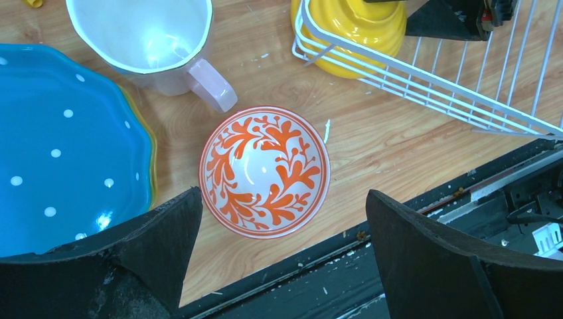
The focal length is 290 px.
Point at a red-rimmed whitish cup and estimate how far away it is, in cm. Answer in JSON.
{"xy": [264, 165], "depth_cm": 29.0}
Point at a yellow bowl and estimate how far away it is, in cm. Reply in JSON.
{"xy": [370, 23], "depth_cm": 26.2}
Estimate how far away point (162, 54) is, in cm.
27.3
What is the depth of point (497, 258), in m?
0.07
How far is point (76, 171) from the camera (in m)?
0.23
